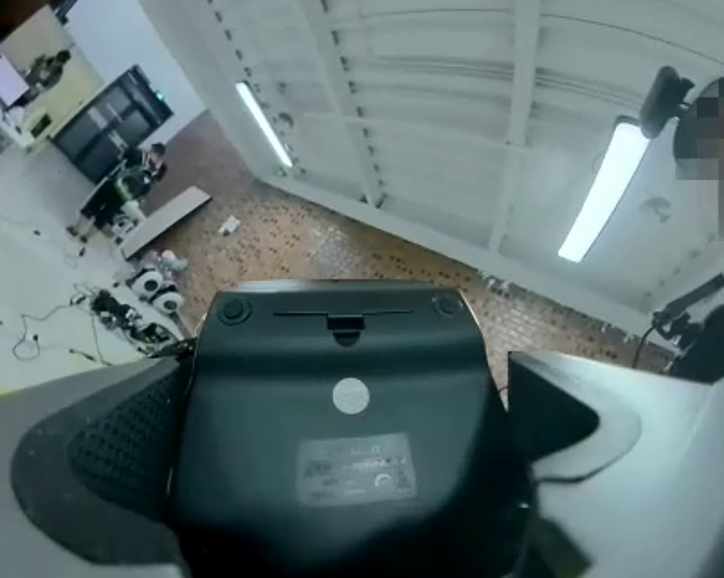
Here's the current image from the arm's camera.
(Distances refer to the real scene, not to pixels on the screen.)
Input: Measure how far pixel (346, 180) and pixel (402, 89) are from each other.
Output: 1.86 m
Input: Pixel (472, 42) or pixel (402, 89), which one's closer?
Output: pixel (472, 42)
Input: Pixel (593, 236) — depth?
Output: 1.47 m
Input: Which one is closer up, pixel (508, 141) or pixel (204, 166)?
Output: pixel (508, 141)
